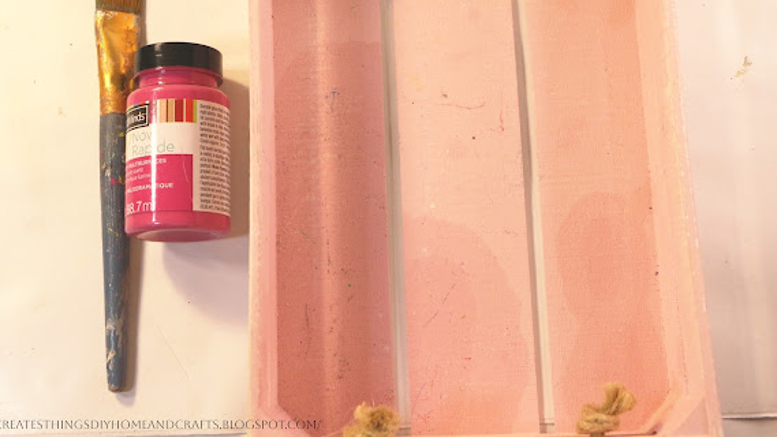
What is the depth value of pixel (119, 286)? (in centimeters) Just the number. 58.1
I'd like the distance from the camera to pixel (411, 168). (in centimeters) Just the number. 57.8
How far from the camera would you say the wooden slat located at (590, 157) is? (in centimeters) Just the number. 57.2
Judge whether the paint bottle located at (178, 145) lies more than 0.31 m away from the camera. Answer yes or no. yes
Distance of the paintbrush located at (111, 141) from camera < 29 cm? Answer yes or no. no
